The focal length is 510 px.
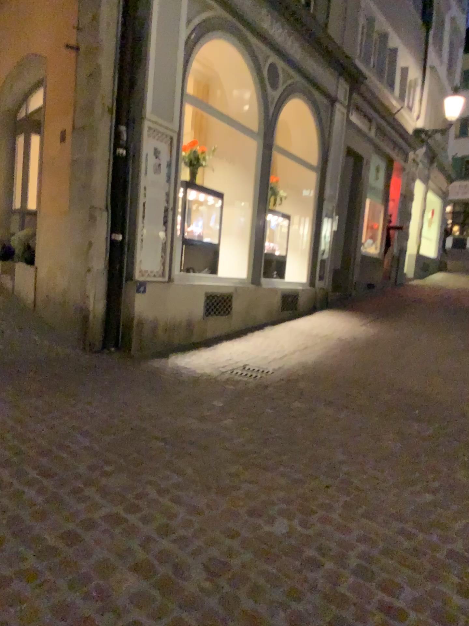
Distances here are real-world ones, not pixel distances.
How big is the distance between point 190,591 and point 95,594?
1.07 ft

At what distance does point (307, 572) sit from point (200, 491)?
68cm

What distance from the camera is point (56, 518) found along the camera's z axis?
2127 millimetres

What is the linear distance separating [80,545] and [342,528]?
114 centimetres

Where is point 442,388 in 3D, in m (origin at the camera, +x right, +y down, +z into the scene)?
(1.93, 0.76, 4.75)

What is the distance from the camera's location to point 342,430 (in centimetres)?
349

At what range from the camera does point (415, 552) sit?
7.27ft

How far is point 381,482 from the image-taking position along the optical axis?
2.81 meters

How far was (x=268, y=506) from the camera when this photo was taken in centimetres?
243

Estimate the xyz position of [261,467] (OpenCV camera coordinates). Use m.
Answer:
(0.15, 0.88, 2.82)

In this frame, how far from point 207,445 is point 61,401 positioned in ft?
3.71

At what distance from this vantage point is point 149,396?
3.83 m

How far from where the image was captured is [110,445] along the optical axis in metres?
2.88

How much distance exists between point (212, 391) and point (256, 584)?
2280 mm

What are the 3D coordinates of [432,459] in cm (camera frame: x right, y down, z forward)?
(123, 95, 318)

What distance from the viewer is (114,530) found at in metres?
2.09

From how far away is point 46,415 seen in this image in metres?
3.20
